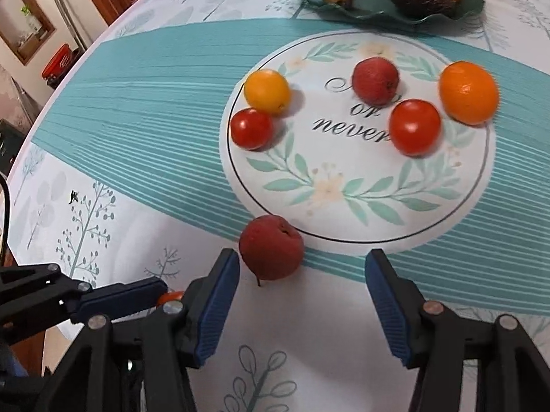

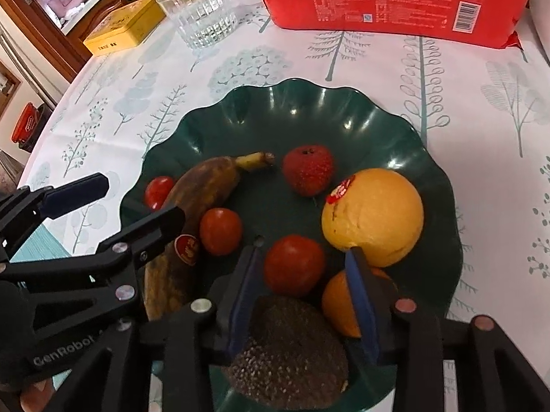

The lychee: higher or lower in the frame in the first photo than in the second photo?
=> Lower.
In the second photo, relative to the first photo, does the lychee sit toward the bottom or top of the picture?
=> Top.
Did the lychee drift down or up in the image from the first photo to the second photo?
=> Up.
